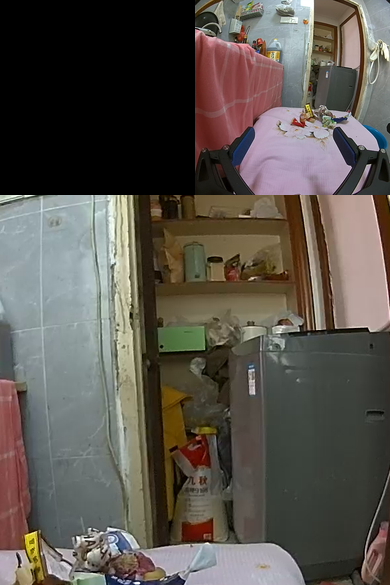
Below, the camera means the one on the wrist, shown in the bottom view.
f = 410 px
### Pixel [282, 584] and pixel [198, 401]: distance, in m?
Roughly 1.545 meters

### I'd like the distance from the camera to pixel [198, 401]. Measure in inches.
Roughly 74.4 inches

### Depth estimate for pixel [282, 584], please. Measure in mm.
Roughly 352 millimeters

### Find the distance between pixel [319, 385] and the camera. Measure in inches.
Roughly 49.5 inches

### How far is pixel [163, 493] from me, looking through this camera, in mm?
Roughly 1714 millimeters

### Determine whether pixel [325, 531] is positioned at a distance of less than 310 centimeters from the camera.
Yes

